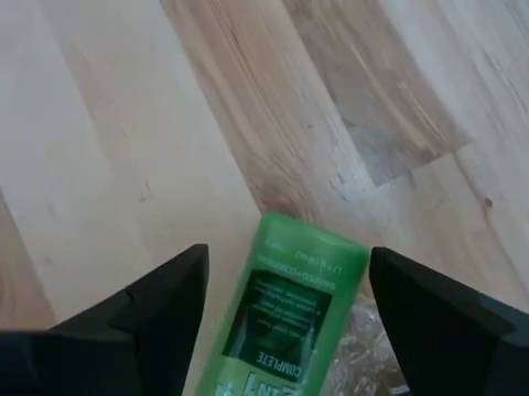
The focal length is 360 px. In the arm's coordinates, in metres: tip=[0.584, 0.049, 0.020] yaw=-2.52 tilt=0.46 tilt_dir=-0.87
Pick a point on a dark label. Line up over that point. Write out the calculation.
Dark label: at (287, 308)
Spot straight below the gripper: (290, 260)
Gap right in the picture ~ -0.001 m
Gap up in the picture ~ -0.014 m
Picture right, in the arm's axes = (cos(yaw), sin(yaw)) = (cos(-2.52), sin(-2.52)) = (-0.813, -0.582)
Picture up, in the arm's axes = (-sin(yaw), cos(yaw)) = (0.582, -0.813)
Move = gap right * picture right + gap up * picture up = -0.001 * (-0.813, -0.582) + (-0.014) * (0.582, -0.813) = (-0.007, 0.012) m
Goal = tip + move = (0.584, 0.049) + (-0.007, 0.012) = (0.577, 0.061) m
Length of the move = sqrt((-0.007)**2 + 0.012**2) = 0.014 m
Lined up before the move (within 0.02 m)? 0.014 < 0.02, so yes
